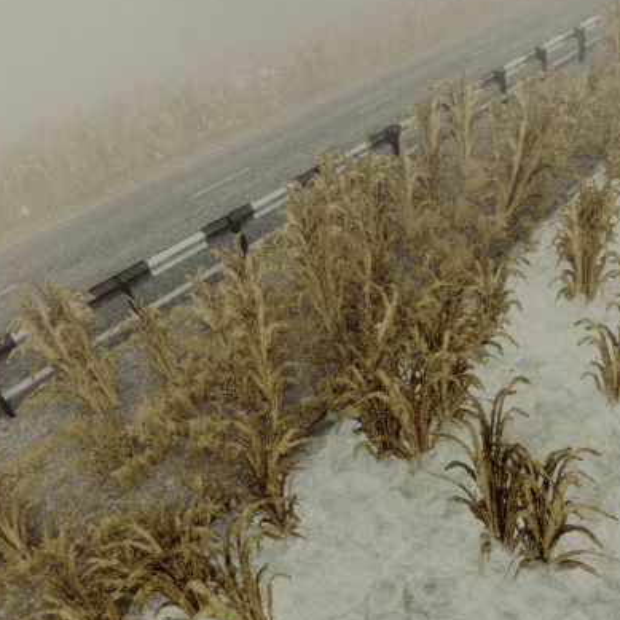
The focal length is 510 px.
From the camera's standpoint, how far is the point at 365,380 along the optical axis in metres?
5.02

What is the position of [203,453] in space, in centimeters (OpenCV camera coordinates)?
(-108, 144, 528)

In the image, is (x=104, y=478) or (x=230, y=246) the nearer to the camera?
(x=104, y=478)

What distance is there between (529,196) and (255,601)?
6.36 meters

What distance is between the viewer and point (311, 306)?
23.1ft

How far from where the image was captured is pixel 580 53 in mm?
13891

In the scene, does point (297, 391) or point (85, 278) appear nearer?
point (297, 391)

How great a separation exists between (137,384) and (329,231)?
3202 millimetres

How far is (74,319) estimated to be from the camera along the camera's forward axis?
564cm

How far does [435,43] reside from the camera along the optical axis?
2323 centimetres

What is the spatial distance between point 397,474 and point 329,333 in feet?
5.53

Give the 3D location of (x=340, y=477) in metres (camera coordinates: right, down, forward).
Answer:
(0.31, 1.67, 5.26)

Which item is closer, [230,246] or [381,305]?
[381,305]

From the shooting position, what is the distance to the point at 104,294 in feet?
23.9

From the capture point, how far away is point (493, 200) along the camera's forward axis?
8.41m

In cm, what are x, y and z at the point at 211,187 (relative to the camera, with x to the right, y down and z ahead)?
(-238, -299, 1214)

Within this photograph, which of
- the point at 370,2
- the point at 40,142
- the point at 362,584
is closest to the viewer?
the point at 362,584

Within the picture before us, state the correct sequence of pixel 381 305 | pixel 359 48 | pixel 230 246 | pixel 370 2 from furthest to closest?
pixel 370 2 → pixel 359 48 → pixel 230 246 → pixel 381 305

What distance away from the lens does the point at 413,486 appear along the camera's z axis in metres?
5.04

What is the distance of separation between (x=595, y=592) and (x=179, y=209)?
9990mm

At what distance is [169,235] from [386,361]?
6318mm

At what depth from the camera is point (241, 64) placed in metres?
33.3
